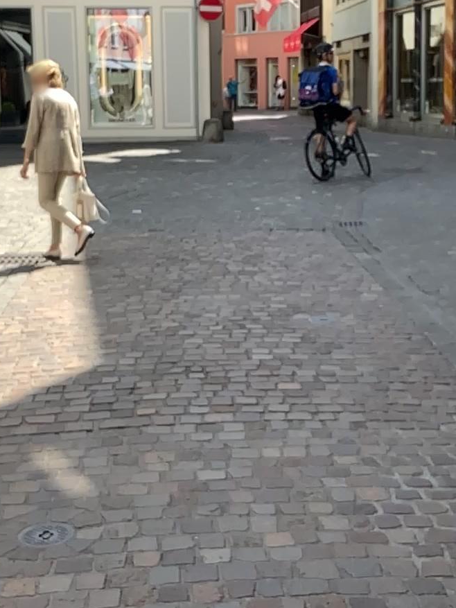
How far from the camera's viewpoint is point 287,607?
125 inches

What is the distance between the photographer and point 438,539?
3.61 meters

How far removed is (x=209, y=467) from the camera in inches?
167

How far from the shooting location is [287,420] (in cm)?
477

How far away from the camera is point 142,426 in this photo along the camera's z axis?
474 centimetres

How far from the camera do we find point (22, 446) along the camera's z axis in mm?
4517

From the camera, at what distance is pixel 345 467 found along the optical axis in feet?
13.9
